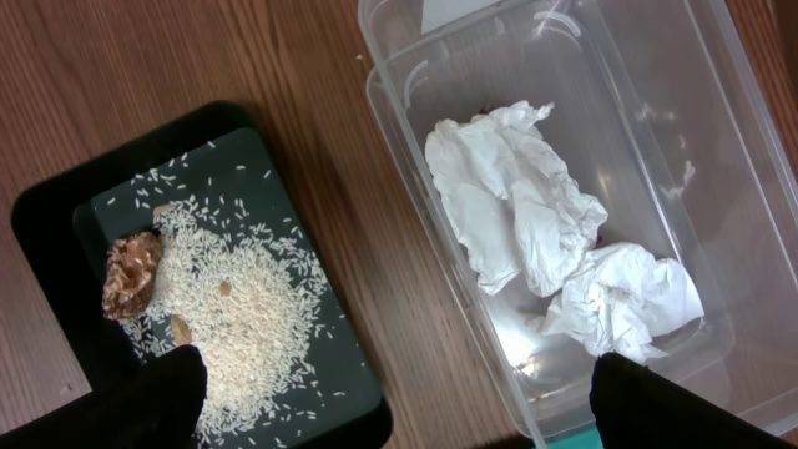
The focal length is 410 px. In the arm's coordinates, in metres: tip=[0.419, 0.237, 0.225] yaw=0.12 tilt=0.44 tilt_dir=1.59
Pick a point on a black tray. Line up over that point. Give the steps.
Black tray: at (67, 223)
Going straight down, the gripper lands at: (386, 262)
Gap right in the picture ≈ -0.248 m
Gap up in the picture ≈ 0.029 m
Picture right, in the arm's axes = (cos(yaw), sin(yaw)) = (cos(0.12), sin(0.12)) = (0.993, 0.120)
Picture up, in the arm's axes = (-sin(yaw), cos(yaw)) = (-0.120, 0.993)
Move = gap right × picture right + gap up × picture up = -0.248 × (0.993, 0.120) + 0.029 × (-0.120, 0.993) = (-0.250, -0.001) m
Goal = tip + move = (0.419, 0.237) + (-0.250, -0.001) = (0.169, 0.236) m
Length of the move = √((-0.250)² + (-0.001)²) = 0.250 m
Already lined up (within 0.02 m)? 0.250 ≥ 0.02, so no
